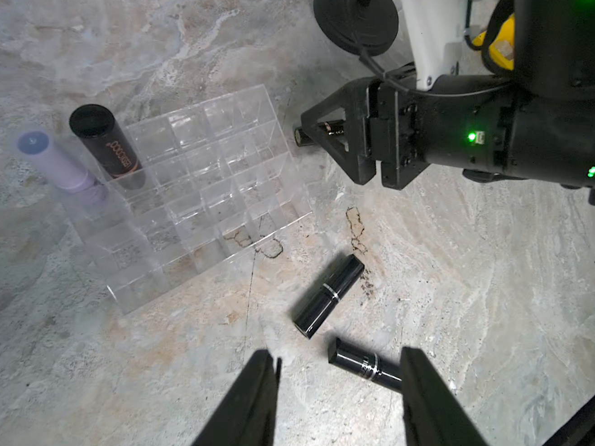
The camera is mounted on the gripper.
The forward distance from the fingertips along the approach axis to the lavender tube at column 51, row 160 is 0.083 m.
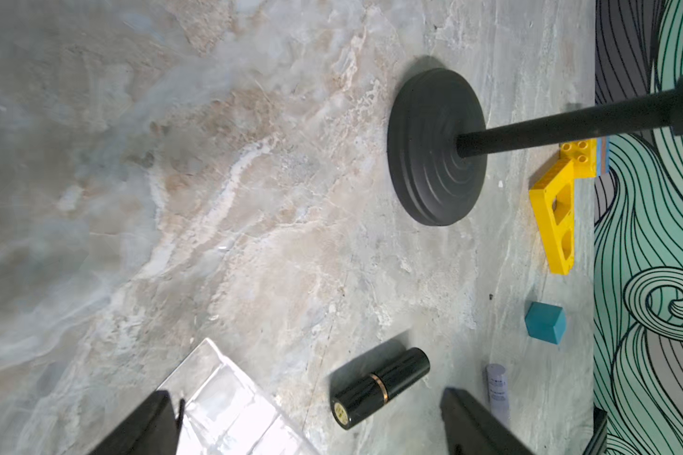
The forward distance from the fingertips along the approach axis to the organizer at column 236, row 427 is 0.041 m.
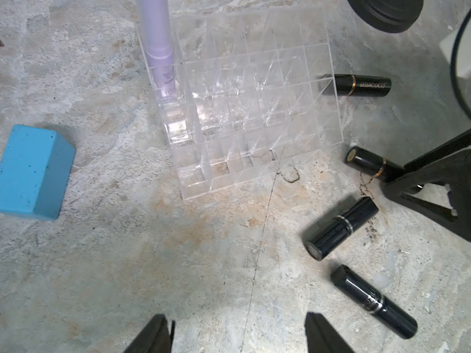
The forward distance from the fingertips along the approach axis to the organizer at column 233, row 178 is 0.130 m.
